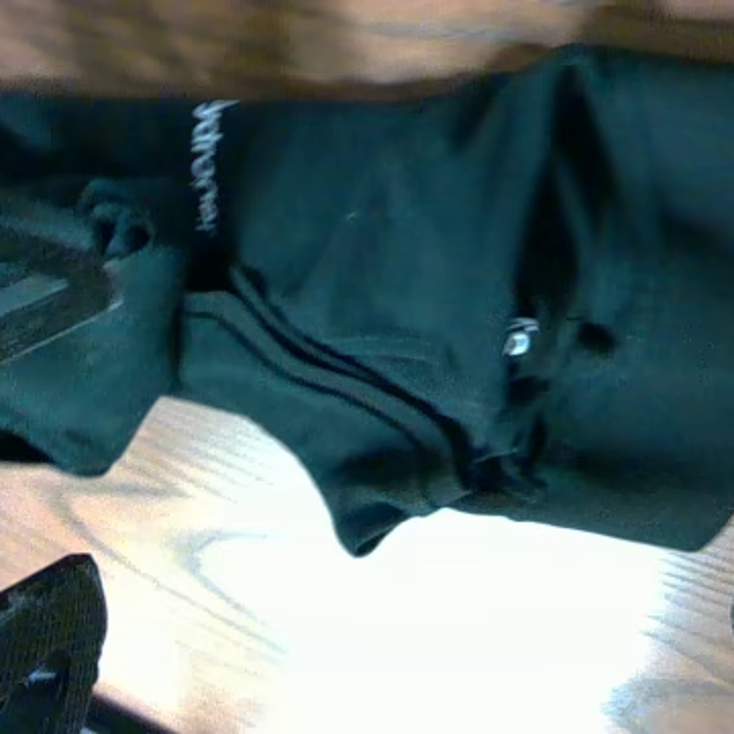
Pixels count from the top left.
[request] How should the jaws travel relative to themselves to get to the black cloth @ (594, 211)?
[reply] 5.7cm right; 2.8cm up; 14.1cm forward
